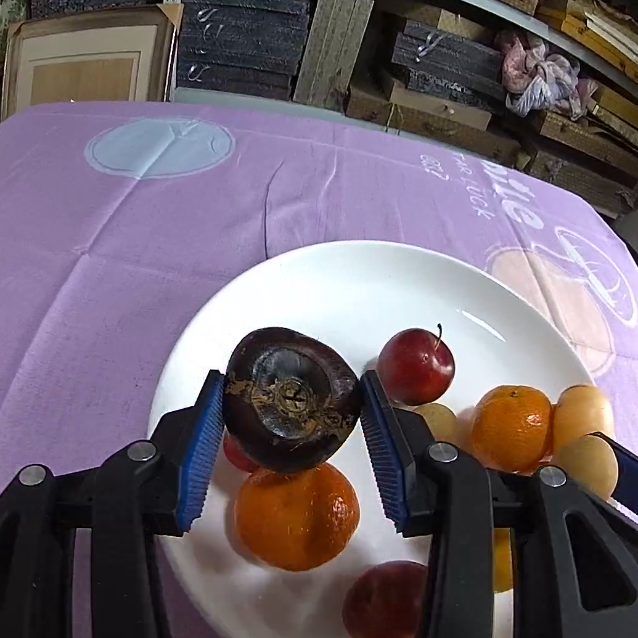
Poking the red plum seen at (416, 365) so it drifts toward the dark purple mangosteen seen at (288, 399): right or left side, as the camera sees it? Answer: right
Would a robot that believes the red plum seen at (416, 365) is further right than the dark purple mangosteen seen at (288, 399) in this view be mistaken? Answer: no
Would the dark purple mangosteen seen at (288, 399) need a longer hook than the red plum seen at (416, 365) to pull it in to the camera? Answer: no
